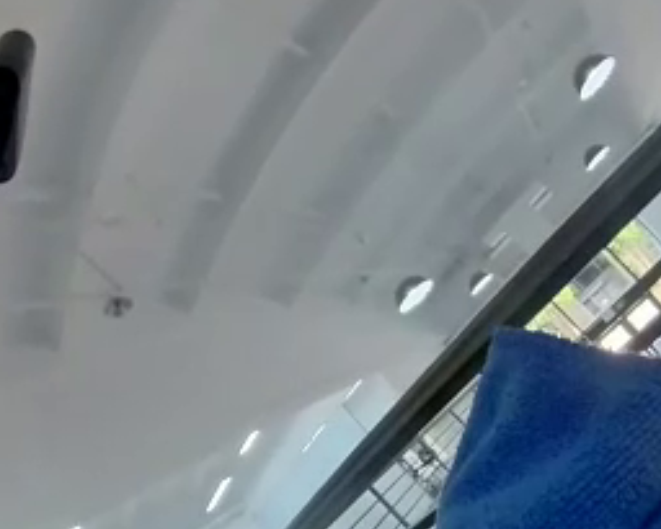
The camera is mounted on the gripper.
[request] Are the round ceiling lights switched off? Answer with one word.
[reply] No
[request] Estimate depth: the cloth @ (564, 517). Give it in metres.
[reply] 0.06
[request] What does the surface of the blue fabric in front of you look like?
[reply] It has a soft, fuzzy texture like a towel.
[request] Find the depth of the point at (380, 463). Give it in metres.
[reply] 0.78
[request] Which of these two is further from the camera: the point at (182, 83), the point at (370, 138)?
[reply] point at (370, 138)
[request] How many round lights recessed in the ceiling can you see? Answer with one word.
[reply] Four
